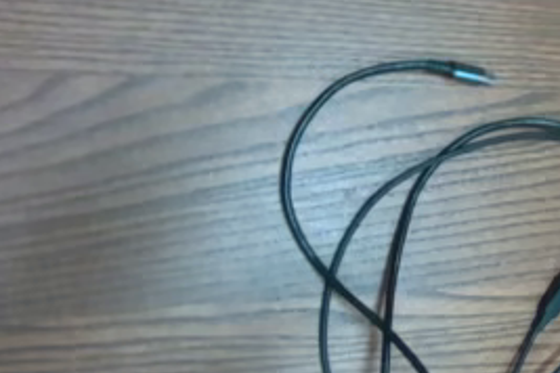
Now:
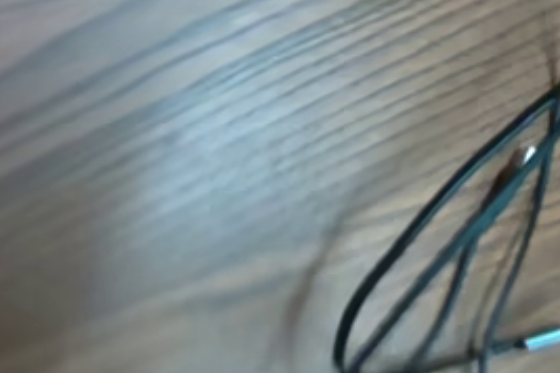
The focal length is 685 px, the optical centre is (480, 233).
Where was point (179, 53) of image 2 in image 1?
[376, 136]
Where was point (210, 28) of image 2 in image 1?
[401, 126]
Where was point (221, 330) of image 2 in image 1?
[334, 339]
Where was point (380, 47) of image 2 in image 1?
[511, 173]
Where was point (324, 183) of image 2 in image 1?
[441, 256]
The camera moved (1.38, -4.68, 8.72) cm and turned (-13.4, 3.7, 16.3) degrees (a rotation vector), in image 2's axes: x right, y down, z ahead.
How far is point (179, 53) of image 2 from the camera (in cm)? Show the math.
Same point in image 1: (376, 136)
Lens distortion: small
Without the rotation = (376, 136) rotated by (13.4, -3.7, -16.3) degrees = (275, 7)
Disparity in x = 275 - 179 = 96 px
Pixels from centre = 275 - 480 = -205 px
Depth = (focal length × move right - pixels from centre × move ahead) / disparity = (685 × 1.38 - (-205) × 8.72) / 96 = (945.3 - (-1787.6)) / 96 = 2732.9 / 96 = 28.5 cm
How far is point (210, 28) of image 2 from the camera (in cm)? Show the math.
Same point in image 1: (401, 126)
Lens distortion: small
Without the rotation = (401, 126) rotated by (13.4, -3.7, -16.3) degrees = (297, -12)
Disparity in x = 297 - 210 = 87 px
Pixels from centre = 297 - 480 = -183 px
Depth = (focal length × move right - pixels from centre × move ahead) / disparity = (685 × 1.38 - (-183) × 8.72) / 87 = (945.3 - (-1595.76)) / 87 = 2541.06 / 87 = 29.2 cm
